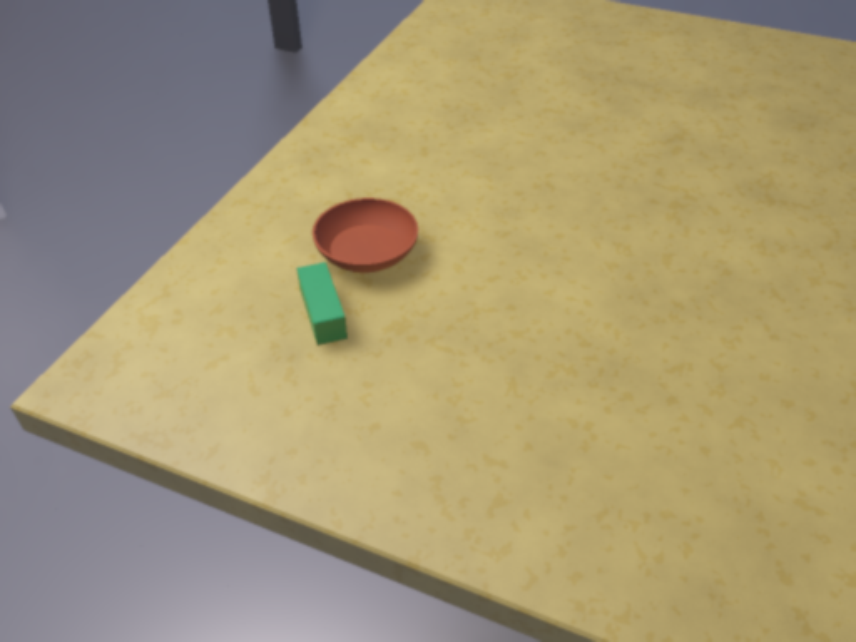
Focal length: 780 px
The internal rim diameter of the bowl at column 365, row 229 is 8 centimetres.
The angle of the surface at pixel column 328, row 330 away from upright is 1 deg.
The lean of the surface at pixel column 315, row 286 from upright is 90 deg.
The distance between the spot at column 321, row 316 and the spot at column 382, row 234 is 12 centimetres.
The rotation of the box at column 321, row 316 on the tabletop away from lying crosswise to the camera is 72 deg.
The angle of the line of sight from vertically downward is 45 deg.
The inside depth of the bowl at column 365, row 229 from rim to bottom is 2 centimetres.
